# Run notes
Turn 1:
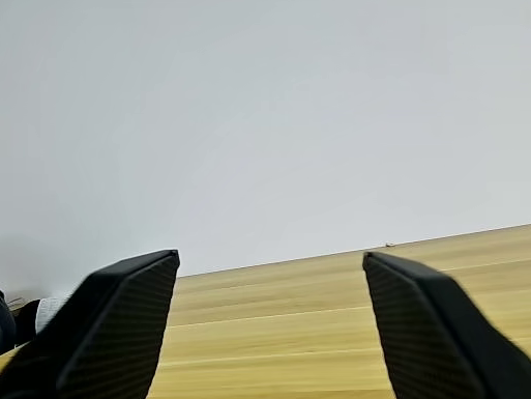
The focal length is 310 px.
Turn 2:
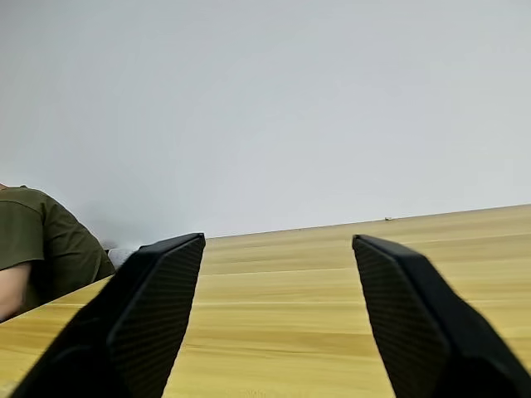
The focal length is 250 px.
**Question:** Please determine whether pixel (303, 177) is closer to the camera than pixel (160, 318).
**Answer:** No.

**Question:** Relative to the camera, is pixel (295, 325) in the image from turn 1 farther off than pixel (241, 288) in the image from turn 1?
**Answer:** No.

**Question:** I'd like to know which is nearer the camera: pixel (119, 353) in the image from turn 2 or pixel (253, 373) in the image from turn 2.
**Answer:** pixel (119, 353) in the image from turn 2

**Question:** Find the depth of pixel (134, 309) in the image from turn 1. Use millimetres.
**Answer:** It's 69 millimeters away.

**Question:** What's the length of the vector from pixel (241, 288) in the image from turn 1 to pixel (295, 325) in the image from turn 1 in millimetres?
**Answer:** I'd say 222 millimeters.

